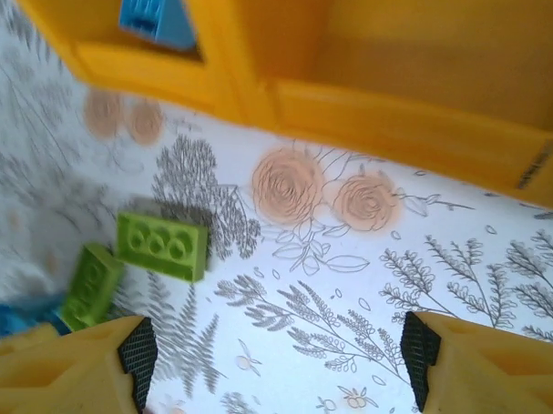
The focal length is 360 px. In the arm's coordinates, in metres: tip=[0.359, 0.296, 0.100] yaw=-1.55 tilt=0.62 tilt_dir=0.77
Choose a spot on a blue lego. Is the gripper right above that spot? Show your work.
Blue lego: at (153, 13)
Spot straight below the gripper: (355, 268)
Gap right in the picture ≈ -0.086 m
Gap up in the picture ≈ 0.126 m
Picture right, in the arm's axes = (cos(yaw), sin(yaw)) = (cos(-1.55), sin(-1.55)) = (0.021, -1.000)
Picture up, in the arm's axes = (-sin(yaw), cos(yaw)) = (1.000, 0.021)
Move = gap right × picture right + gap up × picture up = -0.086 × (0.021, -1.000) + 0.126 × (1.000, 0.021) = (0.124, 0.089) m
New position = tip + move = (0.359, 0.296) + (0.124, 0.089) = (0.483, 0.385) m
Length of the move = √(0.124² + 0.089²) = 0.153 m
Lined up (within 0.02 m)? 0.153 ≥ 0.02, so no
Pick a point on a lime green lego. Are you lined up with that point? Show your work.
Lime green lego: at (168, 247)
Spot straight below the gripper: (355, 268)
Gap right in the picture ≈ -0.105 m
Gap up in the picture ≈ 0.006 m
Picture right, in the arm's axes = (cos(yaw), sin(yaw)) = (cos(-1.55), sin(-1.55)) = (0.021, -1.000)
Picture up, in the arm's axes = (-sin(yaw), cos(yaw)) = (1.000, 0.021)
Move = gap right × picture right + gap up × picture up = -0.105 × (0.021, -1.000) + 0.006 × (1.000, 0.021) = (0.004, 0.105) m
New position = tip + move = (0.359, 0.296) + (0.004, 0.105) = (0.363, 0.401) m
Length of the move = √(0.004² + 0.105²) = 0.105 m
Lined up (within 0.02 m)? 0.105 ≥ 0.02, so no
